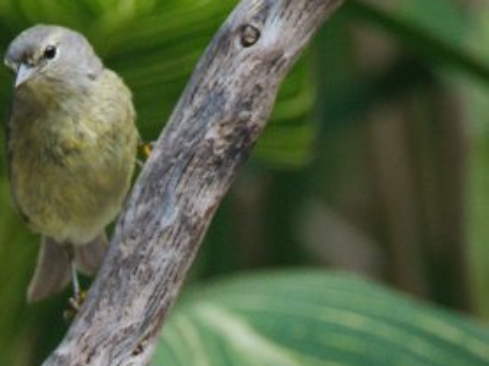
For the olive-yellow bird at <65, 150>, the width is 2 in.
